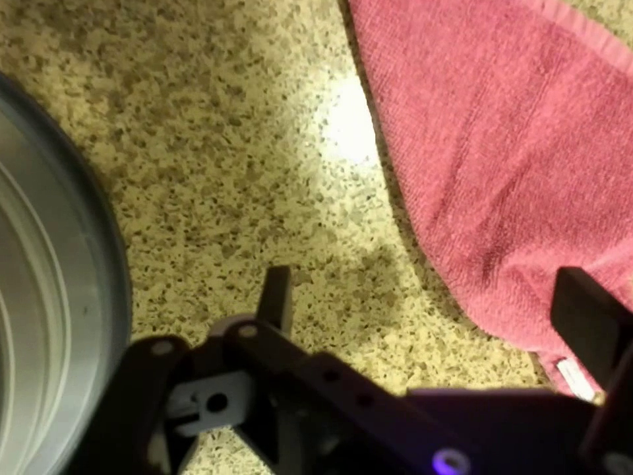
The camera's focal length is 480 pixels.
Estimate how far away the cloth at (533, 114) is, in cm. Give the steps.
Actual size: about 15.2 cm
Endpoints: (419, 243), (607, 31)
Size in the image = sqrt((607 - 419)^2 + (243 - 31)^2) = 283 px
Depth = focal length * actual size / size in the image = 480 * 15.2 / 283 = 25.8 cm
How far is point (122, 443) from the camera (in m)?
0.08
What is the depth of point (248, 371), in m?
0.10
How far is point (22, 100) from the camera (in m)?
0.20
